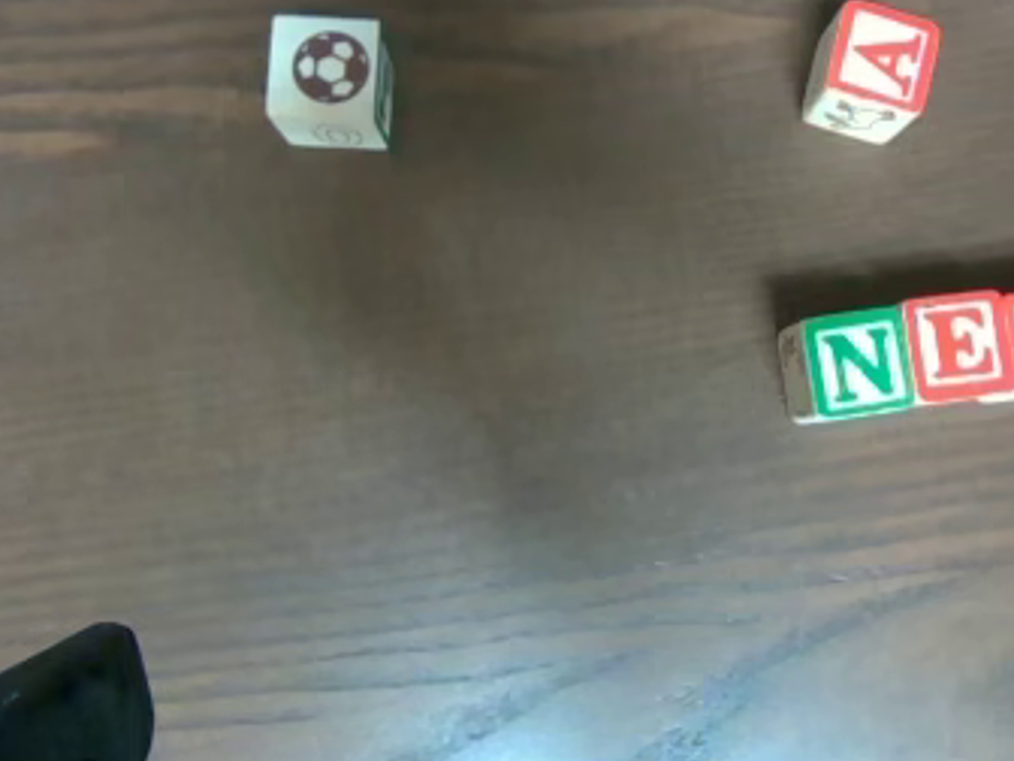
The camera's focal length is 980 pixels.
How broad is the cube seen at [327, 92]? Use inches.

~1.3 inches

